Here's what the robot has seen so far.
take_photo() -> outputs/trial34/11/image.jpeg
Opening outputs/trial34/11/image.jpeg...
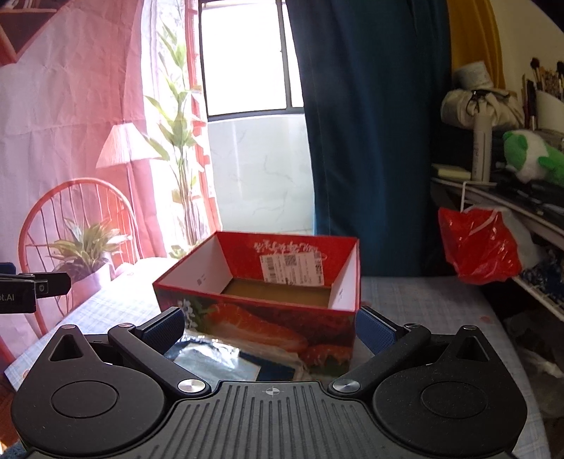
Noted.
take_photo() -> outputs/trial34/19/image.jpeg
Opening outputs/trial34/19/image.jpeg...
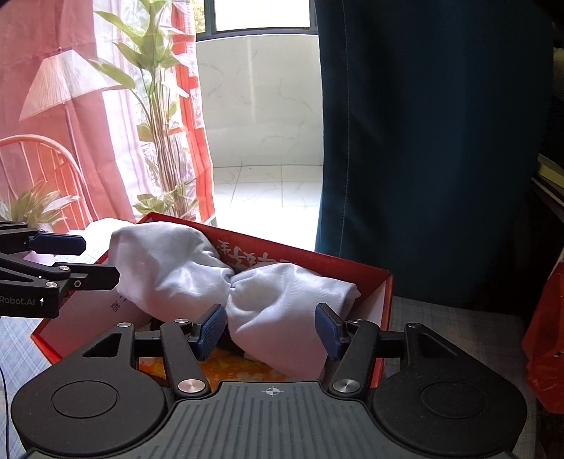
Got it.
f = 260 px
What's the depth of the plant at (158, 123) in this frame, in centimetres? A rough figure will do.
67
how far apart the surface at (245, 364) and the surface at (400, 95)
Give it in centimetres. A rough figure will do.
34
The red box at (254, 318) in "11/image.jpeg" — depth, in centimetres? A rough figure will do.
34
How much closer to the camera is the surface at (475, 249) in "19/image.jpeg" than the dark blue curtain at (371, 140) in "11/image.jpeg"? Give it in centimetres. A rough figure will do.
22
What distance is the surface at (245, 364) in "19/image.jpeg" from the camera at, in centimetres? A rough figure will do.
26
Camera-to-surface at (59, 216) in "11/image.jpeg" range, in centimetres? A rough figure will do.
48
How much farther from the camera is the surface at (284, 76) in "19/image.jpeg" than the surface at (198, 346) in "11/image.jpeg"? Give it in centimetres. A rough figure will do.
123
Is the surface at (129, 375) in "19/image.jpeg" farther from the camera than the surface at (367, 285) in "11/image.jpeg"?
Nope.
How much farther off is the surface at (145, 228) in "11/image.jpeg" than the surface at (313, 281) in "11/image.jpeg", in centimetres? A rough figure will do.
26
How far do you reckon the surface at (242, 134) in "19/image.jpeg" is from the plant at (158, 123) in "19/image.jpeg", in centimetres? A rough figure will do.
126
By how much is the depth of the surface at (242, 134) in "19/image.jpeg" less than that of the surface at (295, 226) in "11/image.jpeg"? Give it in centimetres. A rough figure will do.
48
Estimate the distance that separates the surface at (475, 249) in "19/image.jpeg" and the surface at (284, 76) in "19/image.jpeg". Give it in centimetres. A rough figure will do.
172
